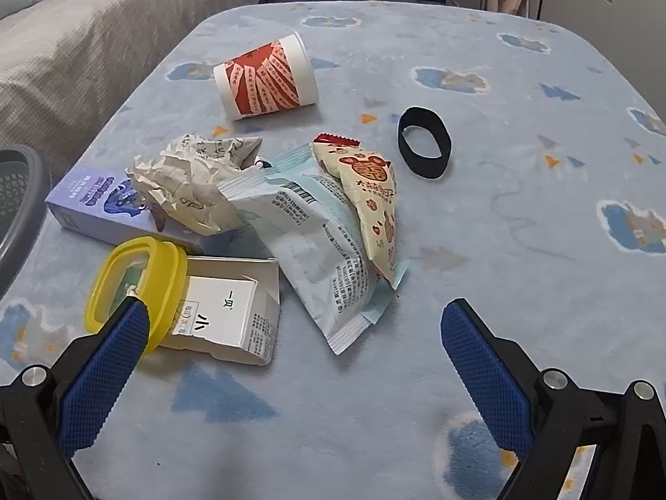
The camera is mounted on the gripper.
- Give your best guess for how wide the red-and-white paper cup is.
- 81 mm
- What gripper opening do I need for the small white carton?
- 50 mm
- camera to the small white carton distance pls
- 172 mm
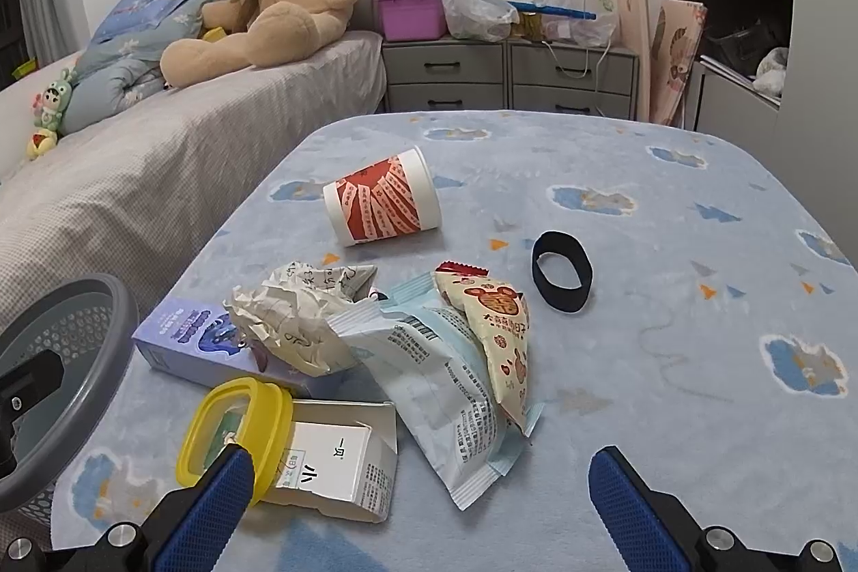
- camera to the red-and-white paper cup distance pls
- 296 mm
